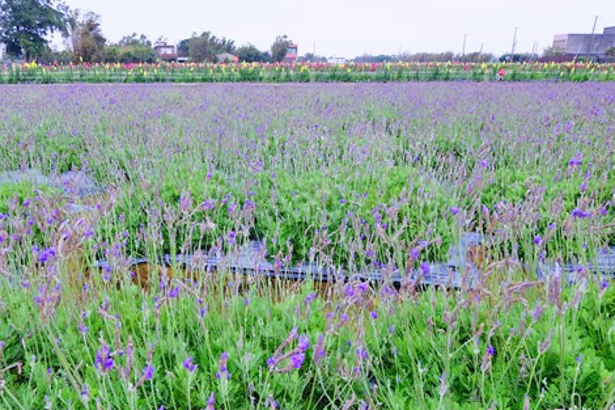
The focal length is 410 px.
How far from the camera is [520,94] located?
333 inches

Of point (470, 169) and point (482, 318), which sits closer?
point (482, 318)

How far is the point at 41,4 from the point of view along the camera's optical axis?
119ft

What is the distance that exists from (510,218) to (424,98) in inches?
261

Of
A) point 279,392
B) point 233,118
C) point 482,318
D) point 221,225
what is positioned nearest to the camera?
point 279,392

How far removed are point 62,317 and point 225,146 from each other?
2.80 metres

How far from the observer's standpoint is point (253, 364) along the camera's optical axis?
4.77 feet

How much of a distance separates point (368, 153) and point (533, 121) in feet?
9.42

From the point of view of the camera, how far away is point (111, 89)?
10.0 meters

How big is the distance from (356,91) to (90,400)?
376 inches

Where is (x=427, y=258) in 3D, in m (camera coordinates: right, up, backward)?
(0.74, -0.33, -2.71)

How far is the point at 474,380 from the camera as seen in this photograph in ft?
4.80

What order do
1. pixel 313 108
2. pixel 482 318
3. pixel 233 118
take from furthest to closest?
pixel 313 108
pixel 233 118
pixel 482 318

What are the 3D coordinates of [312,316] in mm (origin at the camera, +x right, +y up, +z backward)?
(11, -469, -1793)

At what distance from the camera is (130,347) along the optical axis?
99 centimetres

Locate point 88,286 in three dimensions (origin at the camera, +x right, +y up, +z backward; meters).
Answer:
(-0.98, -0.36, -1.76)

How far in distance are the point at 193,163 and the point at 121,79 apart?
16584 millimetres

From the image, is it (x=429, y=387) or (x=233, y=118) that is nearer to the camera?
(x=429, y=387)

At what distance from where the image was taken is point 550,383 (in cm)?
154

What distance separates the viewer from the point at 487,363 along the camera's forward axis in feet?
3.87

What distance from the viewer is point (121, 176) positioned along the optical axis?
10.8 ft

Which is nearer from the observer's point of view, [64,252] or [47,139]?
[64,252]

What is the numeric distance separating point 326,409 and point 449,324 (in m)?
0.53
